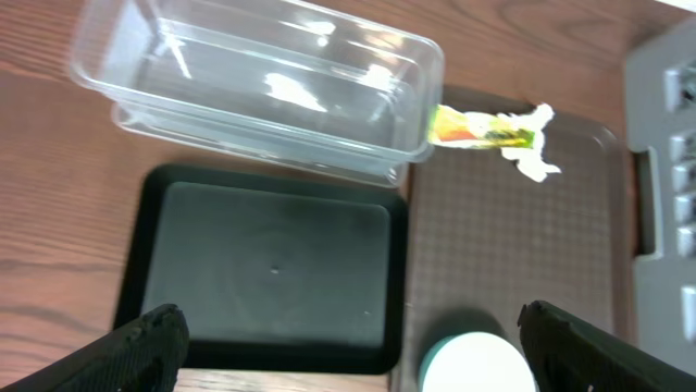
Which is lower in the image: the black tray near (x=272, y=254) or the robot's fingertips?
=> the robot's fingertips
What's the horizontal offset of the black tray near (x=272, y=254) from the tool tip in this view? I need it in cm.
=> left 8.4
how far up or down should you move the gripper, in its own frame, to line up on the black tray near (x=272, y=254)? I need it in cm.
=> down 15.1
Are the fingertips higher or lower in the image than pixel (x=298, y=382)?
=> higher
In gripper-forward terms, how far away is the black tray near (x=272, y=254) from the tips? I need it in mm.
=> 244
